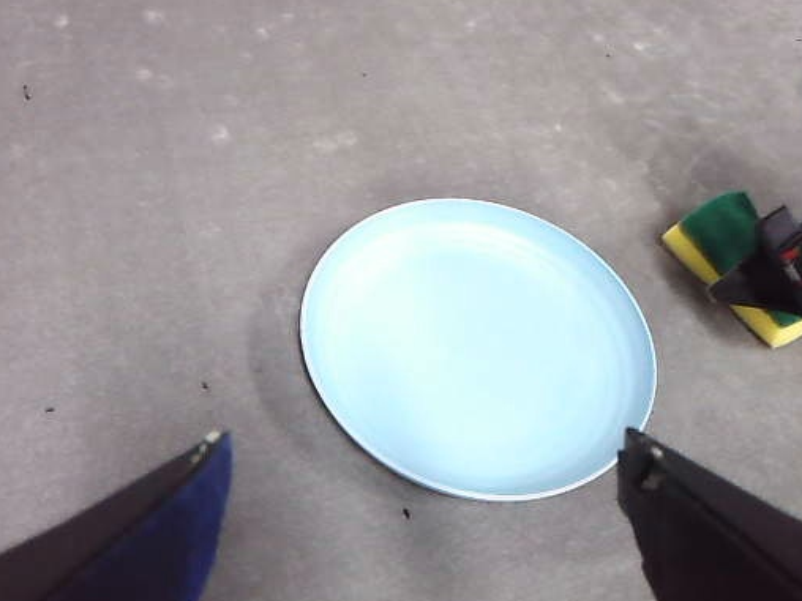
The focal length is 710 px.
For the fingers to line up with the cloth located at (728, 232), the hand should shift 7.6 inches to the right.
For alignment with the plate located at (477, 344), the direction of travel is right.
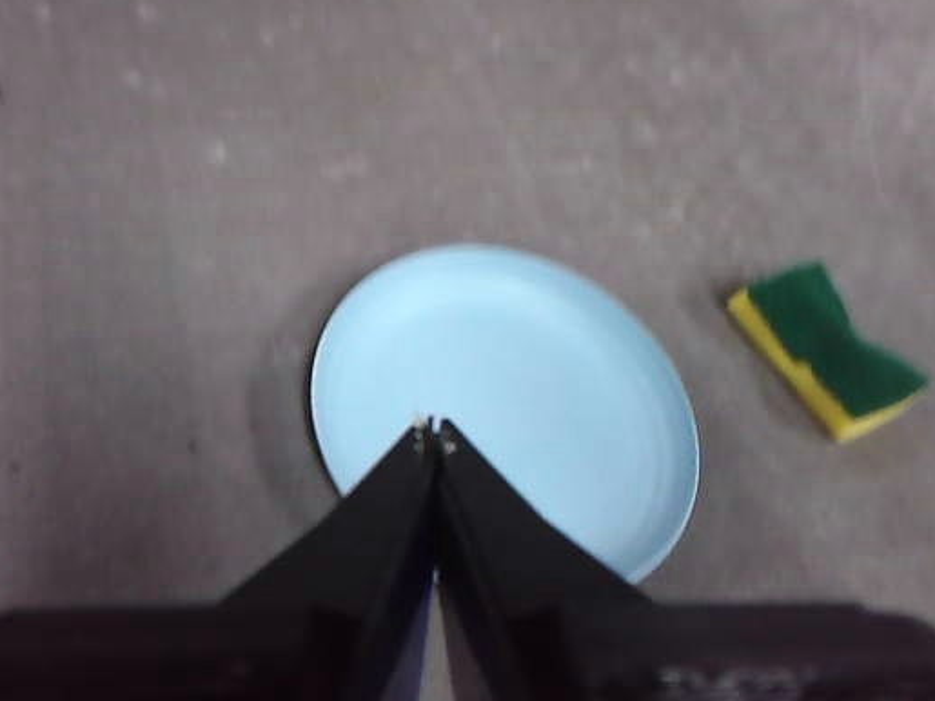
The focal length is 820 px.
For the fingers to line up with the sponge located at (828, 351), the hand should shift 9.0 inches to the right.
For alignment with the plate located at (505, 405), the direction of travel is right.
